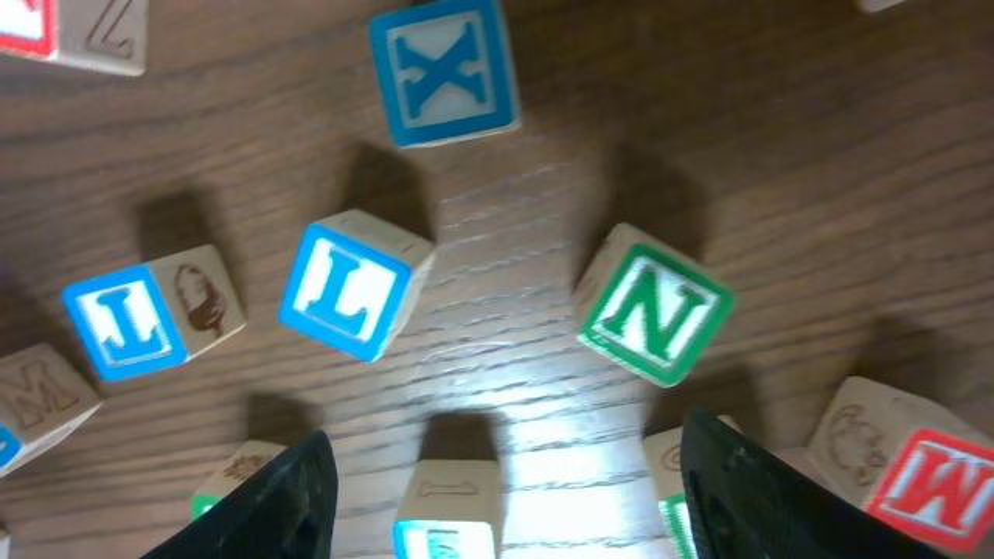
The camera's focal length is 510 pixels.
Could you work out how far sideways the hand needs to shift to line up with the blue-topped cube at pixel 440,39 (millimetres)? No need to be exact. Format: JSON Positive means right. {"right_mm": -12}
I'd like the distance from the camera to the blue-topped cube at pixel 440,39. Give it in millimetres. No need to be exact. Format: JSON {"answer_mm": 115}
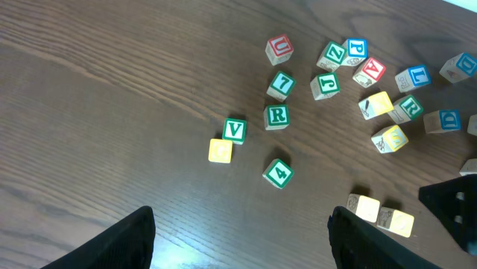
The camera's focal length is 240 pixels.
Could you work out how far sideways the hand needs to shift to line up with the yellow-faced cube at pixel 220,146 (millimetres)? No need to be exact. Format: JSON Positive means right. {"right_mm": -26}
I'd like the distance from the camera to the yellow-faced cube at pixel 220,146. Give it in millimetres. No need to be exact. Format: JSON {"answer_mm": 332}
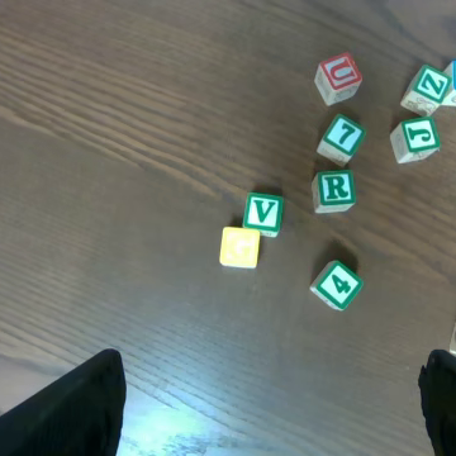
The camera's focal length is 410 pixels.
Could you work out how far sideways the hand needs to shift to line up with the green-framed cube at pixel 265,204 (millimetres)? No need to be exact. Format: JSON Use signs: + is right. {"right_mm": -4}
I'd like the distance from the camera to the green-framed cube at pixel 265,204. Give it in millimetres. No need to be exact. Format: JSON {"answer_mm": 343}
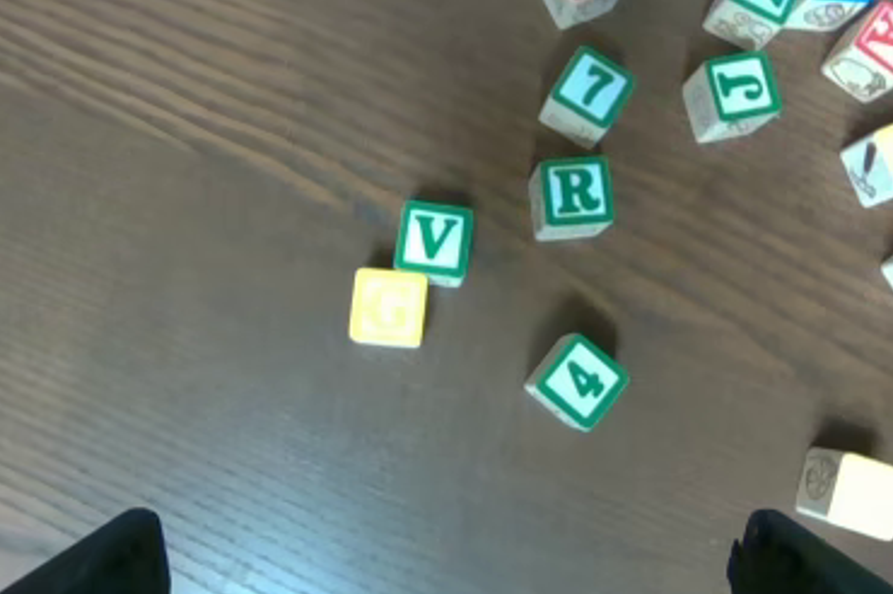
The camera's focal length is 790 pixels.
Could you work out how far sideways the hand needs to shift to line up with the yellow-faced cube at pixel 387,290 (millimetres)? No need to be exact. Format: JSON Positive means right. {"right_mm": -24}
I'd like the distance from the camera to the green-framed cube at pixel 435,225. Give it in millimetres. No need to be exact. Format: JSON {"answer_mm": 334}
